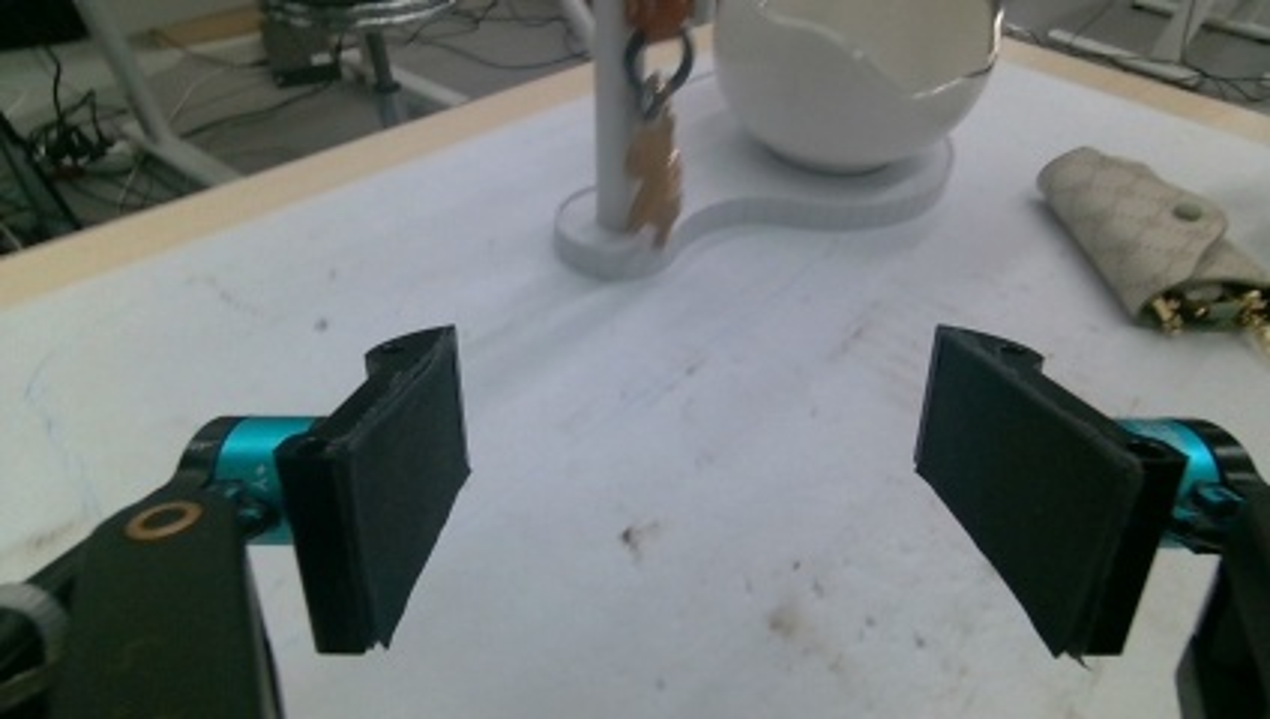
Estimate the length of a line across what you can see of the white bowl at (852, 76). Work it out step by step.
Physical size ~ 12.1 cm
Opposite edges: (720, 86), (983, 86)
Size in pixels = 983 - 720 = 263 px
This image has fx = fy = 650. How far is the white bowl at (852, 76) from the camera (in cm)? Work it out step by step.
Distance from the camera = focal length * physical size / size in pixels = 650 * 12.1 / 263 = 29.9 cm
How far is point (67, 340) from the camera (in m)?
0.248
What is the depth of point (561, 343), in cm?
25.9
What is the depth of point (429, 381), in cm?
9.1
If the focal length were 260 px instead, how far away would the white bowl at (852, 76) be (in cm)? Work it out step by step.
Distance from the camera = focal length * physical size / size in pixels = 260 * 12.1 / 263 = 12.0 cm
